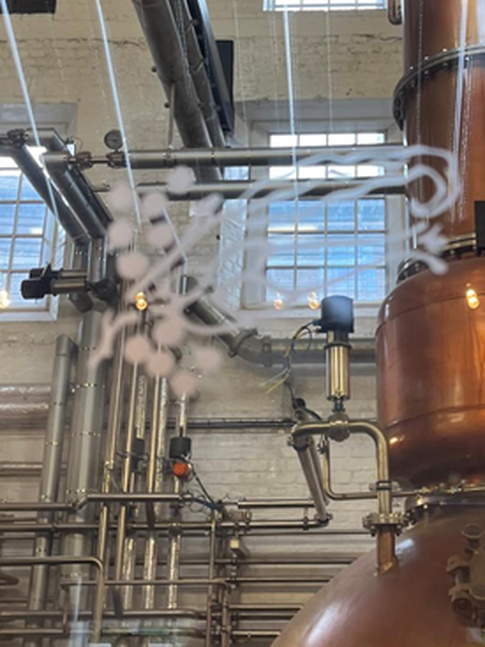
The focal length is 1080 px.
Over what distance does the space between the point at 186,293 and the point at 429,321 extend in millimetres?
3802

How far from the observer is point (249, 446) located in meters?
6.59

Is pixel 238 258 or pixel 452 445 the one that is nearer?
pixel 452 445

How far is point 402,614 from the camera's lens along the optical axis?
8.59 feet

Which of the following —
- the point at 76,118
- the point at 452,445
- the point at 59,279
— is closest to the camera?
the point at 452,445

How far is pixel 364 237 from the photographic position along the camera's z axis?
696 centimetres

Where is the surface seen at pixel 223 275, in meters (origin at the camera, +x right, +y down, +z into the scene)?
(-0.12, -0.31, 7.06)

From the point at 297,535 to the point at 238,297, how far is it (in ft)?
5.32

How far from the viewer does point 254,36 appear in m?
7.70

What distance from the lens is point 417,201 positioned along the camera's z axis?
339cm

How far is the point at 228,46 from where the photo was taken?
7671 mm

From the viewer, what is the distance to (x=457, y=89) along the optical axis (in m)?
3.31

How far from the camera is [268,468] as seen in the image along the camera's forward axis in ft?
21.5

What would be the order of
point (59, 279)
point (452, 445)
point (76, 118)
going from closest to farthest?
point (452, 445)
point (59, 279)
point (76, 118)

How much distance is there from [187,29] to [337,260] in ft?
5.72

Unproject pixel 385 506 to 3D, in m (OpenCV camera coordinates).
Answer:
(0.38, 0.49, 2.90)

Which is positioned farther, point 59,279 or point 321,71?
point 321,71

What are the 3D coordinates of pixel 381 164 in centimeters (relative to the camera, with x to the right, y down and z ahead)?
(80, -92, 612)

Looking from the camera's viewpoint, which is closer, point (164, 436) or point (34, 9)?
point (164, 436)

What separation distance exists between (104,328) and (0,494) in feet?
3.77

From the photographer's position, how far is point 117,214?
675 centimetres

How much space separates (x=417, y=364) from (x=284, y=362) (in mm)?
3516

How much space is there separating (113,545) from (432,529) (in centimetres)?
347
